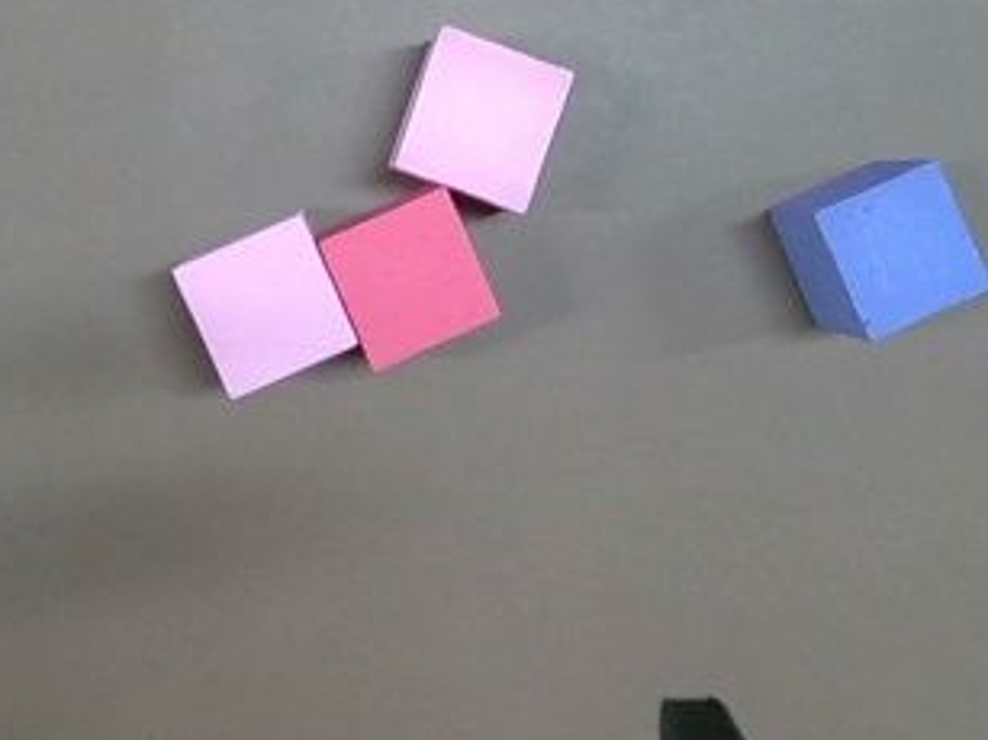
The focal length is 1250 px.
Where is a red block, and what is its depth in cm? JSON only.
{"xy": [407, 268], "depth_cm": 52.0}
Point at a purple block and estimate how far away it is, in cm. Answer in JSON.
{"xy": [876, 242], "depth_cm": 52.5}
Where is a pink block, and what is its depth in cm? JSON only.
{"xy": [484, 107], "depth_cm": 51.6}
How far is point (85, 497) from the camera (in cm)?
58.4
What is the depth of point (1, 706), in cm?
59.0
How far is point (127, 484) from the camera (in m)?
0.584
